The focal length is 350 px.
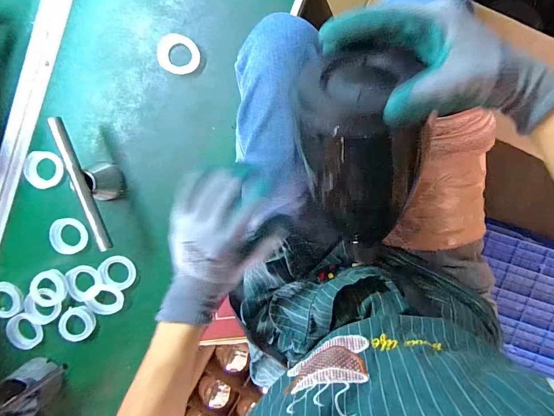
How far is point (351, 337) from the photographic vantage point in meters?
0.343

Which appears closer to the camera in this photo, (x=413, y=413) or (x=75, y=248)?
(x=413, y=413)

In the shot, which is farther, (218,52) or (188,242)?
(218,52)

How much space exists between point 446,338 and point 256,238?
0.748 feet

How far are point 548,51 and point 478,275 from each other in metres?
0.319

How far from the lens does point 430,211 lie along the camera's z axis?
416 mm

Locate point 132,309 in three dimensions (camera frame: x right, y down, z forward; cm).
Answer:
(-23.8, 16.8, 60.5)

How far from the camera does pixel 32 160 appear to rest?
58.3 centimetres

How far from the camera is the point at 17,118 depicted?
576 millimetres

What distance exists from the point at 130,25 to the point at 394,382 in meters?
0.585

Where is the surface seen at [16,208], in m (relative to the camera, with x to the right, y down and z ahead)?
(-0.434, -0.002, 0.613)

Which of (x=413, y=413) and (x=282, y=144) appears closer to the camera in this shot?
(x=413, y=413)

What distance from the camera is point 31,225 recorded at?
607 mm

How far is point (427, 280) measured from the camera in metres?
0.431

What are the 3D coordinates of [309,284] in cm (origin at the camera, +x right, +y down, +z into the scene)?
(4.2, 9.4, 43.2)

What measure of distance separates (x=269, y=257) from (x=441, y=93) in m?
0.303

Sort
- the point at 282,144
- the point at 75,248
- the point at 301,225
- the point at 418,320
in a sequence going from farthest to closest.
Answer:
the point at 75,248
the point at 301,225
the point at 282,144
the point at 418,320

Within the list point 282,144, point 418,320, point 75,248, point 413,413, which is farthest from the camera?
point 75,248

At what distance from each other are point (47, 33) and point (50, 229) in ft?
1.016

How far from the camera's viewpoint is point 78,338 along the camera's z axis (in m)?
0.618

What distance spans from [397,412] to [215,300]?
0.222 m

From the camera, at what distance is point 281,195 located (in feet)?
1.378

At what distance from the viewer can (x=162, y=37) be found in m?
0.523
